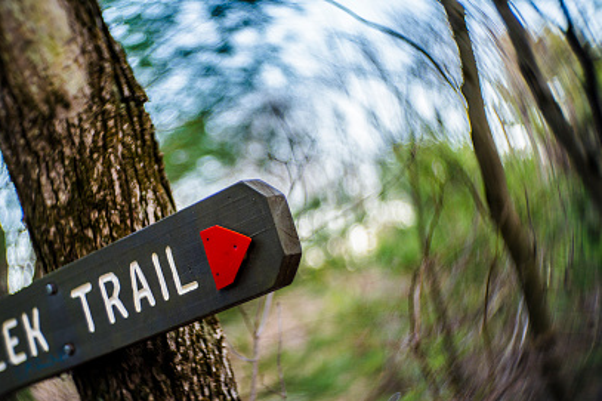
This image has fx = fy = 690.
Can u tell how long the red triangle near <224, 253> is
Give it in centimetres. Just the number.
5.6
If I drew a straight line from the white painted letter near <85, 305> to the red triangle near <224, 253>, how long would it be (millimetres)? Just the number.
191
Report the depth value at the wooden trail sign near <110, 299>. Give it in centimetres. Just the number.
74.3
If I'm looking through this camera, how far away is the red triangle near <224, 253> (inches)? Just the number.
26.1
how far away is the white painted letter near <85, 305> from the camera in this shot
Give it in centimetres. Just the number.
76.0
